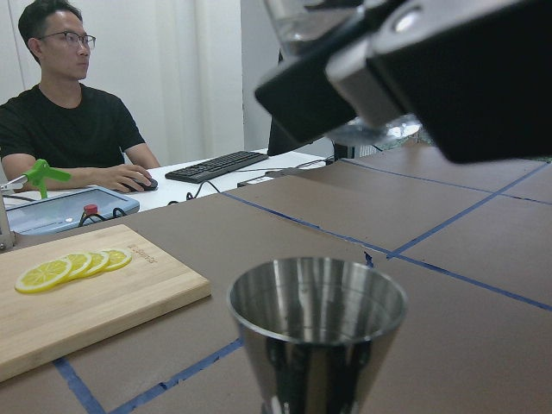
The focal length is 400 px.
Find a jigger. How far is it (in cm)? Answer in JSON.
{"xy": [319, 319], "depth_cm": 15.3}
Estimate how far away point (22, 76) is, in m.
2.147
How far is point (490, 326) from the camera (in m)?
0.394
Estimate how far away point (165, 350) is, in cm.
36.0
